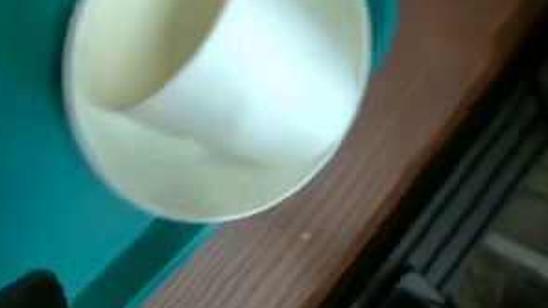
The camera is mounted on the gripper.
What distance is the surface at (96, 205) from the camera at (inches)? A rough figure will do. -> 10
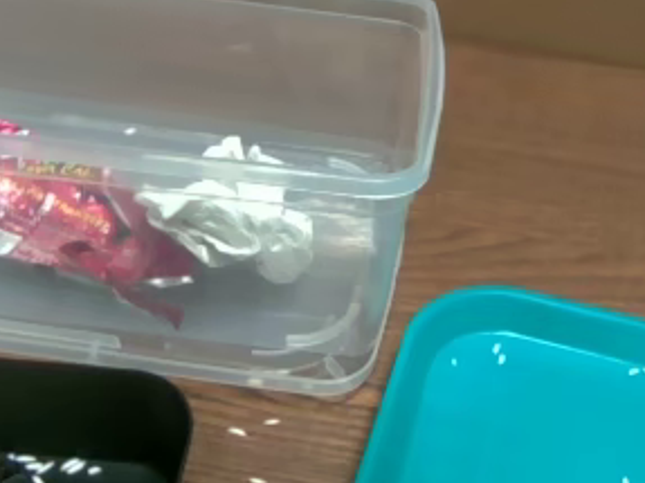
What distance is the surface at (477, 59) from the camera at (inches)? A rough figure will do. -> 22
